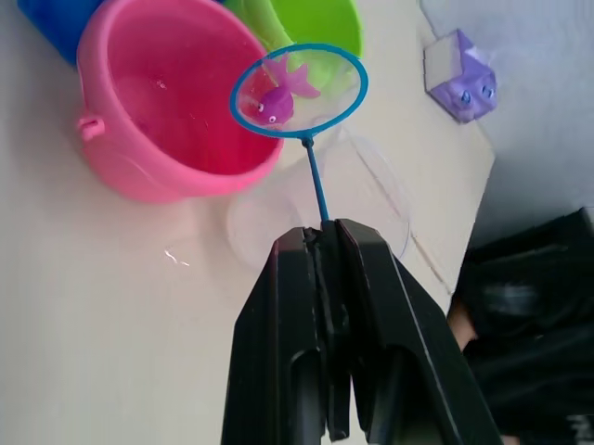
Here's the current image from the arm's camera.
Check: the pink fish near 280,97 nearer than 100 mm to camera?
no
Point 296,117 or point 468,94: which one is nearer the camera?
point 296,117
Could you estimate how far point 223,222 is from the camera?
around 287 mm
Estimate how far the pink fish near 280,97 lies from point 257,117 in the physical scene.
around 24 mm
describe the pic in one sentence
A black gripper holds a small blue-rimmed net with a pink toy fish in it, above a pale tabletop with pink, green and blue containers and a clear round container.
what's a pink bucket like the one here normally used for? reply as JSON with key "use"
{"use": "holding and carrying things such as water, sand or small toys"}
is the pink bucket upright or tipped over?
The pink bucket is standing upright.
